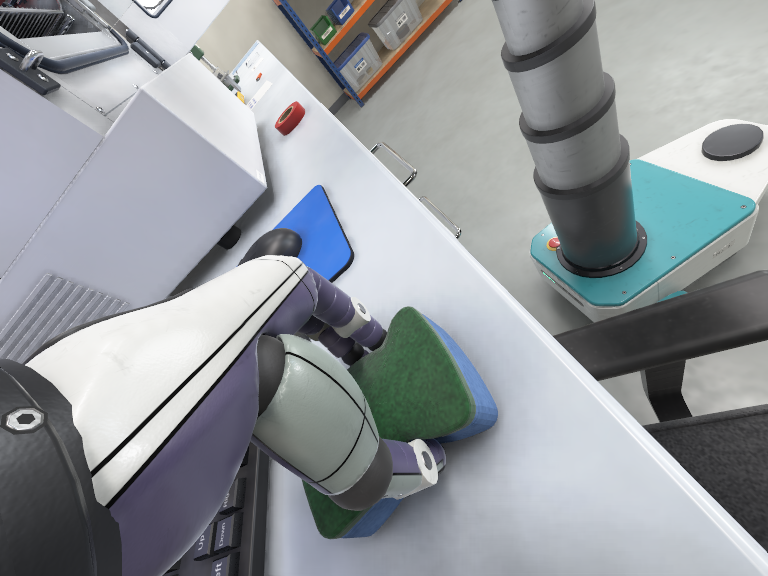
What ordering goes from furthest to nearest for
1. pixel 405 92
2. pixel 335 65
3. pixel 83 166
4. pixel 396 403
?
1. pixel 335 65
2. pixel 405 92
3. pixel 83 166
4. pixel 396 403

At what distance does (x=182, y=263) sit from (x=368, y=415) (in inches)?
18.43

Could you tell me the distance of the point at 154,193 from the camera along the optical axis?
0.389 m

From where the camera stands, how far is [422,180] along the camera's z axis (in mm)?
1807

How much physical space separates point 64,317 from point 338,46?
3.384 meters

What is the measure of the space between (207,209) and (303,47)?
3234 millimetres

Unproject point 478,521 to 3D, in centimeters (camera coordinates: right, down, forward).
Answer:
(3.9, 9.6, 12.9)

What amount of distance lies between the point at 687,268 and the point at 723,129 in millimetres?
364

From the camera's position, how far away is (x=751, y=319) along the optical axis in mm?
272

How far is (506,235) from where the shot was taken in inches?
50.52

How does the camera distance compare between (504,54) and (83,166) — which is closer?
(83,166)

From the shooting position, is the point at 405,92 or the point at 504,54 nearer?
the point at 504,54

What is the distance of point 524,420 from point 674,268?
0.834 meters

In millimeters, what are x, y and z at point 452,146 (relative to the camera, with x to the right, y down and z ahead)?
(389, -803, 1785)

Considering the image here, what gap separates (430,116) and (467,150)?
580 mm

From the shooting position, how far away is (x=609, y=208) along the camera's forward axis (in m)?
0.623

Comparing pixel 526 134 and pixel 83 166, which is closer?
pixel 83 166

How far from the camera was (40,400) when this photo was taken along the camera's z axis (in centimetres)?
4.4

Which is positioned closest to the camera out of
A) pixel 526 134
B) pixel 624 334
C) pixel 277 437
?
pixel 277 437

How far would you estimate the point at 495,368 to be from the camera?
154 mm

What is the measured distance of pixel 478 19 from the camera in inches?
91.07

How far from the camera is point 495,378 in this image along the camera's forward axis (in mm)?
151

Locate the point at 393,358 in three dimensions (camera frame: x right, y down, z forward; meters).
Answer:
(0.005, 0.034, 0.152)
